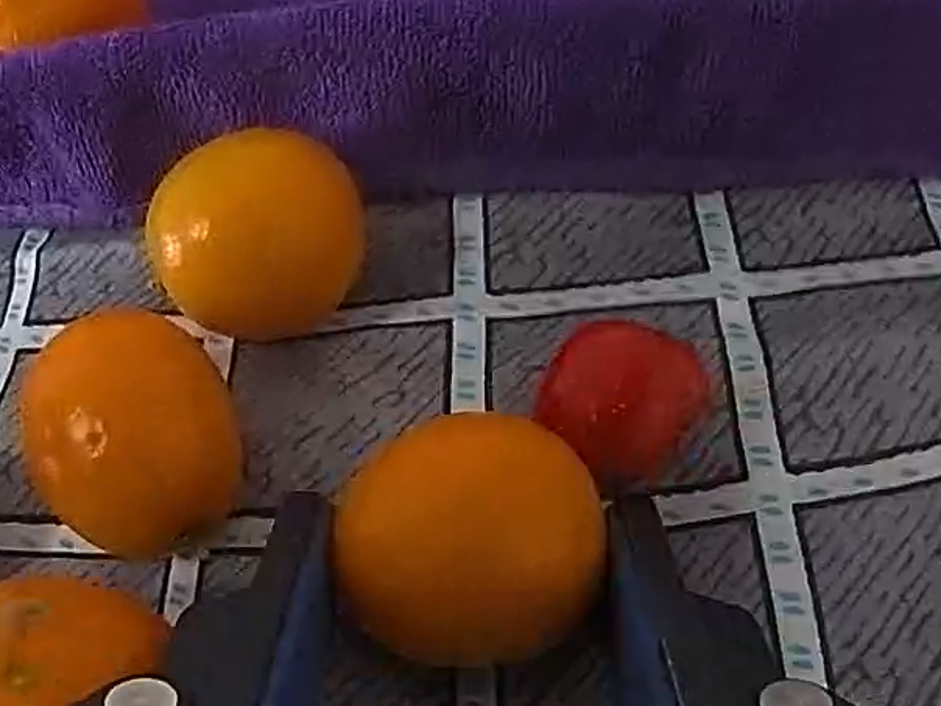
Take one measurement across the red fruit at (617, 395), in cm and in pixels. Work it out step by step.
Physical size ≈ 2.0 cm
Edges: (555, 353), (683, 441)
Size in the image = √((683 − 555)² + (441 − 353)²) = 155 px
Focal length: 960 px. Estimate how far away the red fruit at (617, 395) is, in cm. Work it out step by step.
Distance from the camera = focal length × physical size / size in the image = 960 × 2.0 / 155 = 12.4 cm
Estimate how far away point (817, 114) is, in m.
0.152
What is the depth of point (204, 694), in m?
0.079
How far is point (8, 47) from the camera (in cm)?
16.1
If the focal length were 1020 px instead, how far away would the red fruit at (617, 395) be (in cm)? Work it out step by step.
Distance from the camera = focal length × physical size / size in the image = 1020 × 2.0 / 155 = 13.2 cm
